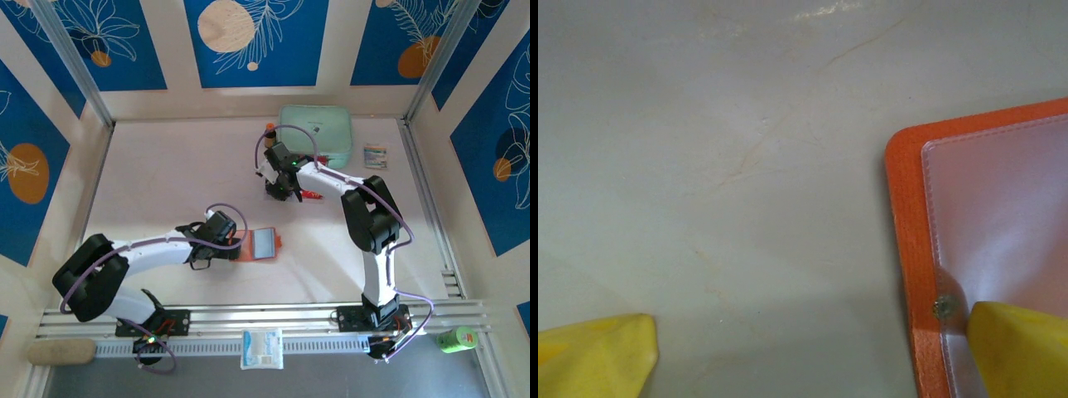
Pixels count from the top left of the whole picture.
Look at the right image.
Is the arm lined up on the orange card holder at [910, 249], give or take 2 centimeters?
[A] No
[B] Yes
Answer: [A] No
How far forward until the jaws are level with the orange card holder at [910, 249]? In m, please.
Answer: 0.005 meters
